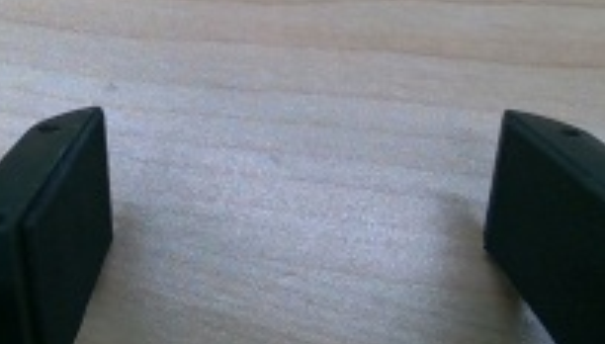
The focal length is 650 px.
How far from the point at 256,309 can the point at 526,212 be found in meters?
0.044

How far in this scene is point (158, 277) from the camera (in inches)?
4.13

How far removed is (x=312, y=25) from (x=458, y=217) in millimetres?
47

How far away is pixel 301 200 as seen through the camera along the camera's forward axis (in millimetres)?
113

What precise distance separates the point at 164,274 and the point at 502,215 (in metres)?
0.053

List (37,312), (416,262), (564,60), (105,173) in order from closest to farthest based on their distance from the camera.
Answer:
1. (37,312)
2. (105,173)
3. (416,262)
4. (564,60)

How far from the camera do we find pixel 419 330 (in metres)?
0.105

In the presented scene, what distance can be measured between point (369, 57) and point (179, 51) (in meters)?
0.037

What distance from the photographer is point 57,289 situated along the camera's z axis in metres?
0.071

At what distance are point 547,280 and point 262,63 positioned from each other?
2.57 inches

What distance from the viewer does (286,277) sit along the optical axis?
107mm

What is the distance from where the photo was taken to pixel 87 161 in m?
0.081

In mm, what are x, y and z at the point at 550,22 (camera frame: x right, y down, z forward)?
(50, -31, 134)

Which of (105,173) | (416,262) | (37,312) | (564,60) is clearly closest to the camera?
(37,312)

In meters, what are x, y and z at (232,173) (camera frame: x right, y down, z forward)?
(-0.012, 0.000, 0.114)

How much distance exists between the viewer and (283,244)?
10.9cm

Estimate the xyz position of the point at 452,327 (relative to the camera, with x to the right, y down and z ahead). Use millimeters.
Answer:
(23, 25, 106)

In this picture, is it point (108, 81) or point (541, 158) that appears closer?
point (541, 158)

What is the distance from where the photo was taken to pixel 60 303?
0.235ft

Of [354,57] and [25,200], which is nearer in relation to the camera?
[25,200]

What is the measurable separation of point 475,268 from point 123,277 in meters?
0.058

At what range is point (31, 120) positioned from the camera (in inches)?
4.51

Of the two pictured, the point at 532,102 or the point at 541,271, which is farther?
the point at 532,102
